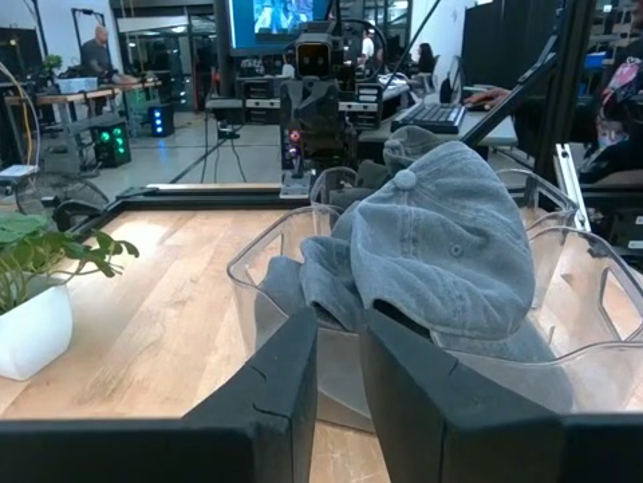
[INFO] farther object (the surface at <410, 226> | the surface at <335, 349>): surface at <410, 226>
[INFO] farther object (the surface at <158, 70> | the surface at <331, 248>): surface at <158, 70>
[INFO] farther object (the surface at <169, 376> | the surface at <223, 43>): surface at <223, 43>
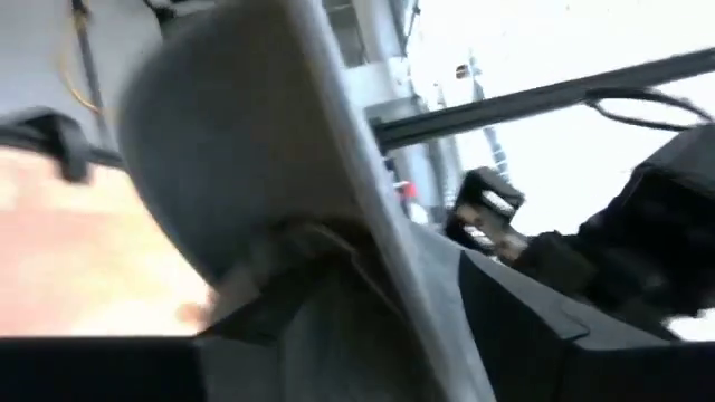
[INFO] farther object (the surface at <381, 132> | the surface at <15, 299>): surface at <381, 132>
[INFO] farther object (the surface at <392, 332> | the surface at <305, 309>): surface at <392, 332>
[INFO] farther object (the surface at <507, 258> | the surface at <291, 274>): surface at <507, 258>
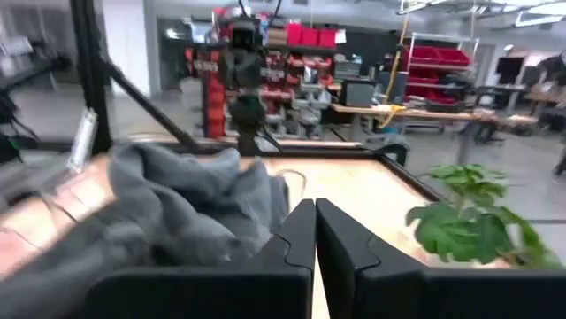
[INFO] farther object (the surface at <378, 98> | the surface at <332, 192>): surface at <378, 98>
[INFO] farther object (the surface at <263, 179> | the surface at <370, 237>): surface at <263, 179>
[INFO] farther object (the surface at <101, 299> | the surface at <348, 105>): surface at <348, 105>
